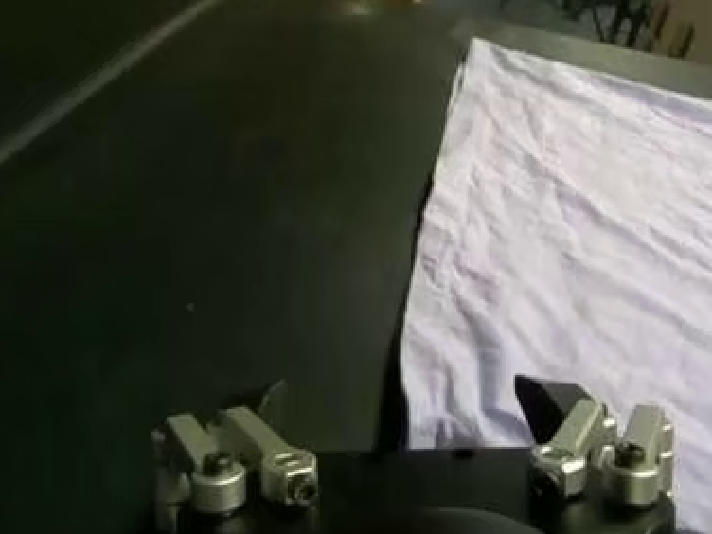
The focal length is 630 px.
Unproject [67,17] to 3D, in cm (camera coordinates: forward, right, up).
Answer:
(49.3, -22.9, 19.7)

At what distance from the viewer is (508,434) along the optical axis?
0.780 ft

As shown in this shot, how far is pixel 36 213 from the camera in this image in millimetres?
310

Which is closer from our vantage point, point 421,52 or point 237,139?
point 237,139

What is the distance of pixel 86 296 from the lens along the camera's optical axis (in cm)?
27.1

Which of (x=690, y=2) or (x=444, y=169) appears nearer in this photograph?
(x=444, y=169)

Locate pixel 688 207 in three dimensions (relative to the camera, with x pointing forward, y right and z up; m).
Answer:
(0.377, 0.207, 0.037)

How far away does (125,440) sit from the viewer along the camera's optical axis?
0.222m

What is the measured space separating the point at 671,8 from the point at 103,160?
1.765 m

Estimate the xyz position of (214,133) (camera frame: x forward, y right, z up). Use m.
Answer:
(0.386, -0.087, 0.083)

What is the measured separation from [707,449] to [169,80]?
387 mm

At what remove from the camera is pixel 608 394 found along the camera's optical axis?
10.21 inches

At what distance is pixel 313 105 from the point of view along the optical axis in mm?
429

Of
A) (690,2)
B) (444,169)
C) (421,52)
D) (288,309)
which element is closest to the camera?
(288,309)

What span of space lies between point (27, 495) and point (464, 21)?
0.529 m

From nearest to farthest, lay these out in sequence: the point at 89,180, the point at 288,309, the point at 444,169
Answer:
1. the point at 288,309
2. the point at 89,180
3. the point at 444,169

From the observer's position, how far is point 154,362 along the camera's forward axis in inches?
9.79

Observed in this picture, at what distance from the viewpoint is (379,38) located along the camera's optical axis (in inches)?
20.85

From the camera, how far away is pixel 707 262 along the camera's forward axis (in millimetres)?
336

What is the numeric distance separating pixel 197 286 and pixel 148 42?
0.908ft

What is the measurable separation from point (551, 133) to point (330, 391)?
270mm

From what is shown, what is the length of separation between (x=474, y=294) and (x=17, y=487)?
197 mm

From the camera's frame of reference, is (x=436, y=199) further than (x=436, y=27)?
No
